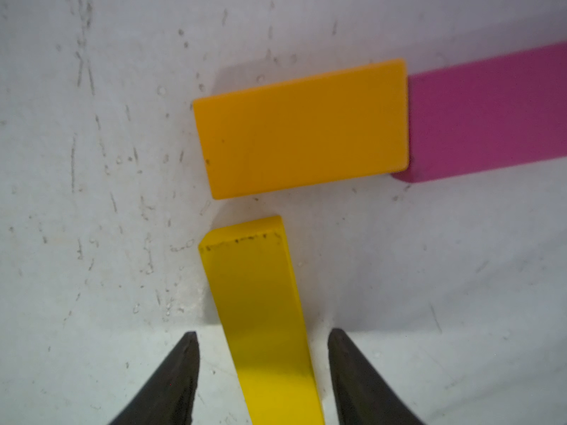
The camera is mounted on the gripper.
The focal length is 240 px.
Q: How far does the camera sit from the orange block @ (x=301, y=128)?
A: Roughly 0.07 metres from the viewpoint.
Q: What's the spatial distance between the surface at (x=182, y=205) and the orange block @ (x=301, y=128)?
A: approx 0.05 metres
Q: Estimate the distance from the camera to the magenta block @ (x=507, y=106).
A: Maybe 0.07 metres.
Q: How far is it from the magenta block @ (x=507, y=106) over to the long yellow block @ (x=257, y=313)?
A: It's about 0.10 metres.
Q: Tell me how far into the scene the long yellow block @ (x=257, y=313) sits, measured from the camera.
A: Its depth is about 0.09 metres.
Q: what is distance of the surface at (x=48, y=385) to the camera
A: 0.11 metres.
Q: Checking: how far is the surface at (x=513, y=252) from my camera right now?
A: Its depth is about 0.10 metres.
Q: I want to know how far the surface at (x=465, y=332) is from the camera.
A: Approximately 0.11 metres.
